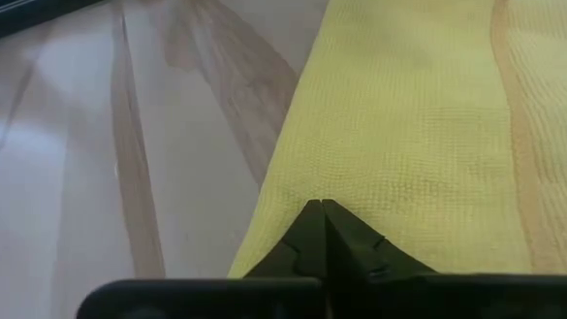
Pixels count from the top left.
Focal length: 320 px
nearer item, the spot at pixel <396, 109> vs the spot at pixel <198, 74>	The spot at pixel <396, 109>.
the spot at pixel <550, 35> compared to the spot at pixel <501, 258>, nearer	The spot at pixel <501, 258>.
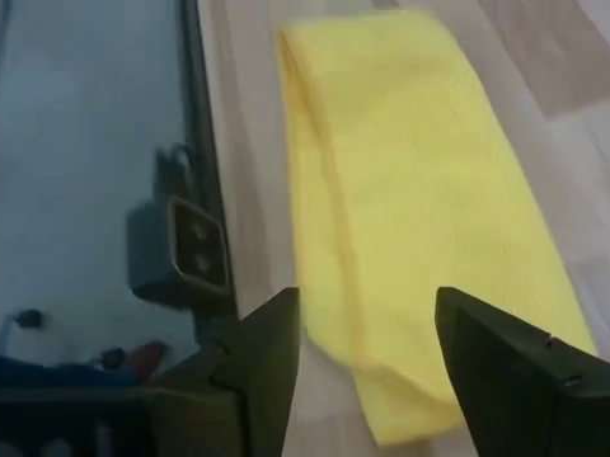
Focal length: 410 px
nearer item, the spot at pixel <4, 257> vs the spot at pixel <278, 207>	The spot at pixel <278, 207>.
the spot at pixel <31, 105> compared to the spot at pixel <501, 119>, nearer	The spot at pixel <501, 119>.
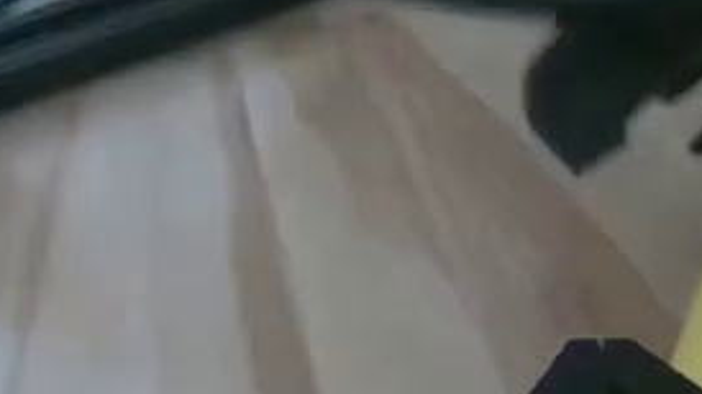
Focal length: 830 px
nearer item, the spot at pixel <444, 262> vs the spot at pixel <336, 159>	The spot at pixel <444, 262>.
the spot at pixel <416, 134> compared to the spot at pixel <144, 14>, nearer	The spot at pixel <416, 134>.
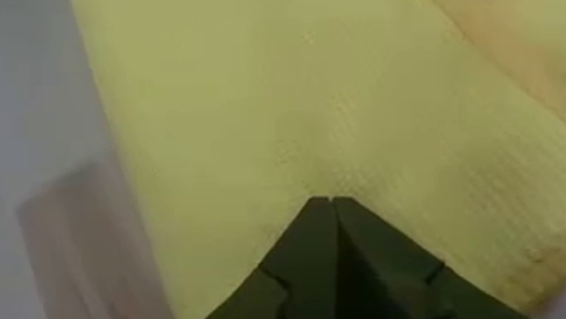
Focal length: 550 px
the spot at pixel <399, 179> compared to the spot at pixel <287, 248>, nearer	The spot at pixel <287, 248>.
